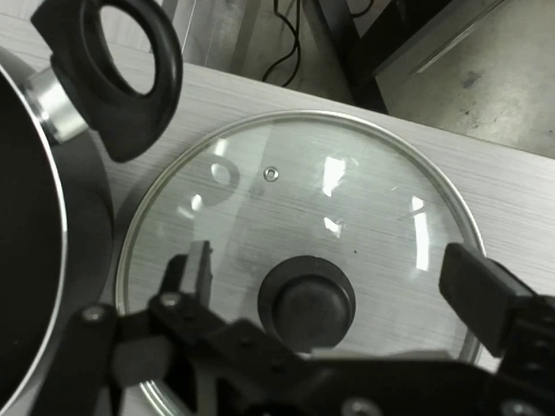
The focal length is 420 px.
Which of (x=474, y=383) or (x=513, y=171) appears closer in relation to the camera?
(x=474, y=383)

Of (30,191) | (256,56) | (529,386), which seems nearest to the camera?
(529,386)

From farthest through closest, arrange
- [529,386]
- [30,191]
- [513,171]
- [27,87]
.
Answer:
[513,171], [30,191], [27,87], [529,386]

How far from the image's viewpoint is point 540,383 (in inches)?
3.37

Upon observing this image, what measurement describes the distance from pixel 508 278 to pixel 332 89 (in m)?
1.173

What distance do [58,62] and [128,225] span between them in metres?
0.131

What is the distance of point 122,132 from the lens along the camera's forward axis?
0.646ft

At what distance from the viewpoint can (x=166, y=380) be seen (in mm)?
114

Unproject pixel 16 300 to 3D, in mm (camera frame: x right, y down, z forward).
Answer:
(-181, 64, 281)

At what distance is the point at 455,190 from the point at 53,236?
0.276 metres

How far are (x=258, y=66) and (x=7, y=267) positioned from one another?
1.057m

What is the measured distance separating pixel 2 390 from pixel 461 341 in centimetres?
29.9

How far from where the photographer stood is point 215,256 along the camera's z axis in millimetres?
295

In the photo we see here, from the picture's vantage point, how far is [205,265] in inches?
5.40

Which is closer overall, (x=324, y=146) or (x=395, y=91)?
(x=324, y=146)

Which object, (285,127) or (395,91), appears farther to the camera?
(395,91)

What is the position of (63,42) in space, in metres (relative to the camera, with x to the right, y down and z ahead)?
(-0.097, -0.075, 0.186)

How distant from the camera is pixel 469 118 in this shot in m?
1.285

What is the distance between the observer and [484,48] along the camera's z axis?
1.283m

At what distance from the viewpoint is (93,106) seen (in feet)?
0.629

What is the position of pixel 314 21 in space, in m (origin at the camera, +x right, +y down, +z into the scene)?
(0.104, -0.538, 1.235)

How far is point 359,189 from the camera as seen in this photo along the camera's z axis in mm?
298

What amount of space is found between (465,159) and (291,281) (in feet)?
0.503
